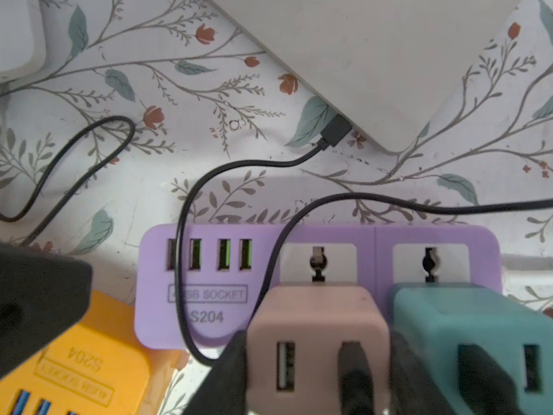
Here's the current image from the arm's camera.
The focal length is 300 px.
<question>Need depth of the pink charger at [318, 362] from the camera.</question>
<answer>Roughly 0.085 metres.</answer>
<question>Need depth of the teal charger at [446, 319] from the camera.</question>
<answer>Roughly 0.087 metres.</answer>
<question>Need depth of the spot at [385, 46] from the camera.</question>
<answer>Roughly 0.147 metres.</answer>
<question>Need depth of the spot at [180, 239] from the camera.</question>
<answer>Roughly 0.140 metres.</answer>
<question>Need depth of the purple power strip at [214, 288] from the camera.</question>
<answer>Roughly 0.138 metres.</answer>
